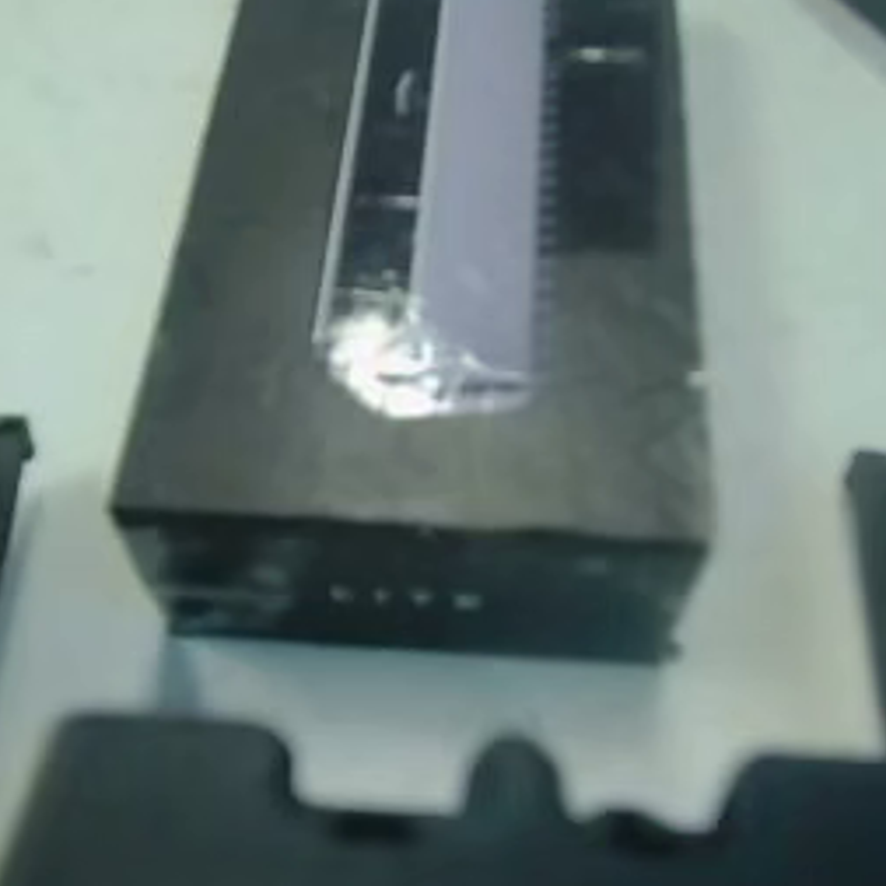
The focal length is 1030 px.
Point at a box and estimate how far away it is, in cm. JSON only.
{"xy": [418, 425], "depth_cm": 9.4}
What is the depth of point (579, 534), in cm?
8.9
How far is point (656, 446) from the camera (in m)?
0.09
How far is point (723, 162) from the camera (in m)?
0.15
